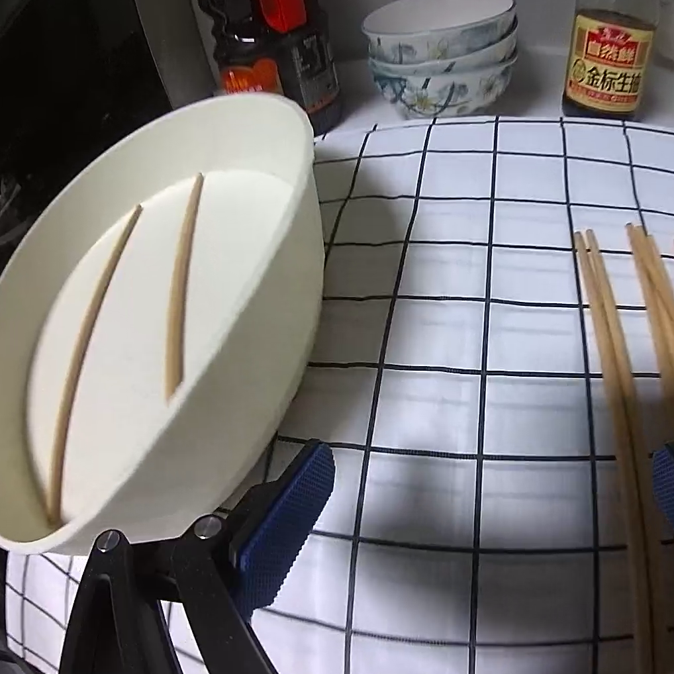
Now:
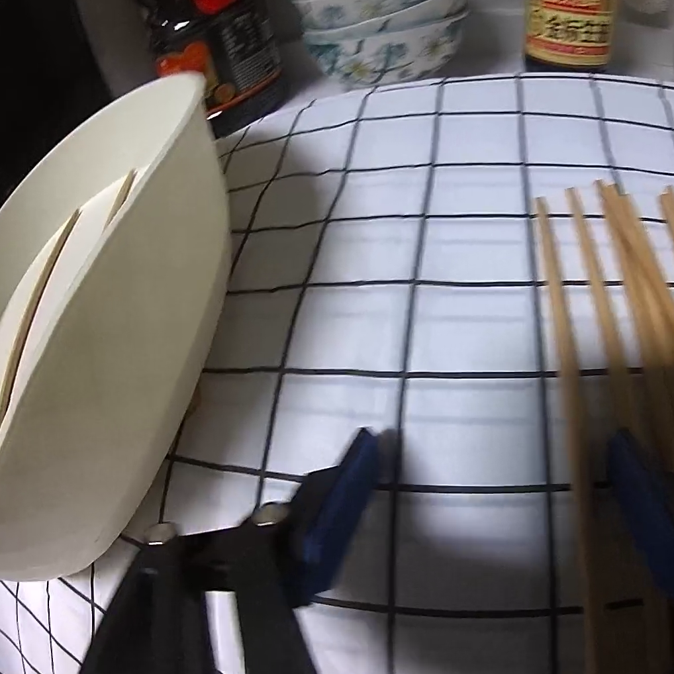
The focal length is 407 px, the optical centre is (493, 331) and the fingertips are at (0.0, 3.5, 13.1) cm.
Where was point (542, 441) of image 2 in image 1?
[588, 424]
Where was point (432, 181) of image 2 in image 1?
[493, 214]
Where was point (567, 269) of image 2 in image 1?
[604, 294]
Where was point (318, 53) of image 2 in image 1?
[384, 82]
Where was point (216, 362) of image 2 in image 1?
[317, 357]
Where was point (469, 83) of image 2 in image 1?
[519, 124]
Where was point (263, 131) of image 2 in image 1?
[332, 149]
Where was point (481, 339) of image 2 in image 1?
[540, 348]
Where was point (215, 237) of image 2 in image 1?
[321, 251]
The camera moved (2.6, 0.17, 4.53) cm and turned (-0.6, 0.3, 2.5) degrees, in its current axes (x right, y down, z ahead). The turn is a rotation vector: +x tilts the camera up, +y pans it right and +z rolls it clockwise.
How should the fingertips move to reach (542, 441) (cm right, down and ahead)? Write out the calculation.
Same point in image 1: (588, 424)
Lens distortion: too large to triangulate
Estimated depth ≈ 12.5 cm
Right of the camera ≈ 1.6 cm
Down from the camera ≈ 3.5 cm
From the fingertips = (right, down, depth) − fingertips = (1.6, 3.5, 12.5) − (0.0, 3.5, 13.1) = (1.6, 0.0, -0.6) cm
Between the fingers? yes
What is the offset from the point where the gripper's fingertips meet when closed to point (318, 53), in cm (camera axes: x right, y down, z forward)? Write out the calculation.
Same point in image 1: (384, 82)
Lens distortion: too large to triangulate
Estimated depth ≈ 20.3 cm
Right of the camera ≈ -11.5 cm
Down from the camera ≈ -18.3 cm
From the fingertips = (right, down, depth) − fingertips = (-11.5, -18.3, 20.3) − (0.0, 3.5, 13.1) = (-11.5, -21.8, 7.2) cm
Between the fingers? no
